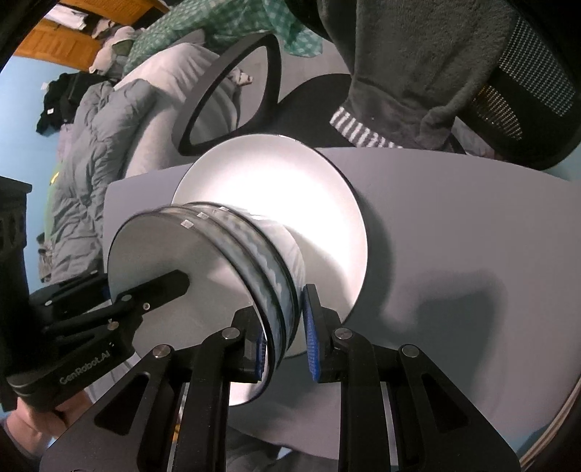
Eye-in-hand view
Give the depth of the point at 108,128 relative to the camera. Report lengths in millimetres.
~544 mm
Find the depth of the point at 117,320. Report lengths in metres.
~0.08 m
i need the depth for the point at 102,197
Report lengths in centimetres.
~65 cm
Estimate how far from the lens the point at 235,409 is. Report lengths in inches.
~9 in
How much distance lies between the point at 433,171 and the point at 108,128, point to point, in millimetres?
~891 mm
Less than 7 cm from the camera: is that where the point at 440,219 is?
No
